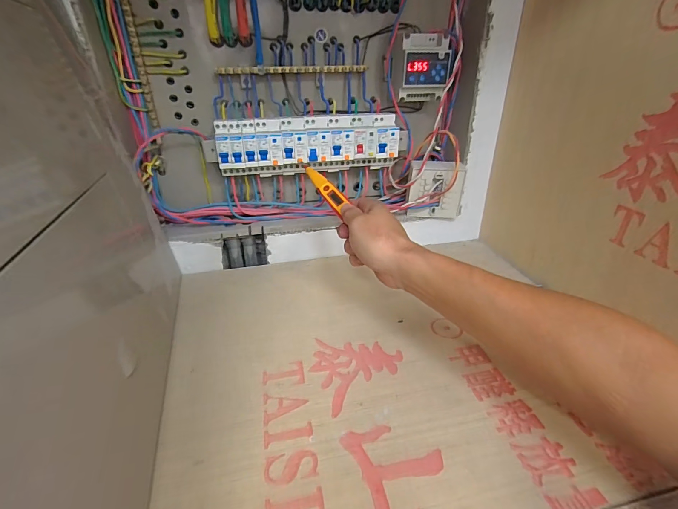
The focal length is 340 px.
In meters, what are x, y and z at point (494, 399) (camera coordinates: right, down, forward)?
(0.148, 0.137, 0.327)

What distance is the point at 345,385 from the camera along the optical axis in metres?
0.344

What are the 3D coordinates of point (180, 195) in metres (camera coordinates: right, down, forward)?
(-0.269, -0.100, 0.578)

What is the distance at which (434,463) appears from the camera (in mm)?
277

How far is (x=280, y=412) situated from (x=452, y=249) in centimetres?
40.4

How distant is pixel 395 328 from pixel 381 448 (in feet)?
0.503

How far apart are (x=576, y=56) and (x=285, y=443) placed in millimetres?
513

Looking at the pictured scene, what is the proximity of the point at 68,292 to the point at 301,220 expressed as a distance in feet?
1.080

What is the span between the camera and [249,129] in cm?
48.6

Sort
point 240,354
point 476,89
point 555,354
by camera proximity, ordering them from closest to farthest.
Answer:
point 555,354 → point 240,354 → point 476,89

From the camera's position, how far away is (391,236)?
0.340 m

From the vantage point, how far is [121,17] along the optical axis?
0.421 meters

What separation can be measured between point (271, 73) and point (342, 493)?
0.503 metres

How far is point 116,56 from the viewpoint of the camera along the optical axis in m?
0.436

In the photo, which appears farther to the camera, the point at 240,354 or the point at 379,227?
the point at 240,354

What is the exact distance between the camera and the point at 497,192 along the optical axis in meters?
0.547

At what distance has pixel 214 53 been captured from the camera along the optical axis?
0.468m

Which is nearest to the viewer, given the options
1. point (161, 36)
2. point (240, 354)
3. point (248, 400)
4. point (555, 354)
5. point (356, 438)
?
point (555, 354)

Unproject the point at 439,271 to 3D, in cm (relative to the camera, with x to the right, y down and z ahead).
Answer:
(9.1, 1.5, 30.9)

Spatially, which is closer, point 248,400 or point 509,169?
point 248,400

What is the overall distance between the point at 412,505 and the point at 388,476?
2.5 cm

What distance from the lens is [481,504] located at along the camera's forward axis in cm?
25.1

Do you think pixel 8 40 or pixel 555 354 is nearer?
pixel 555 354
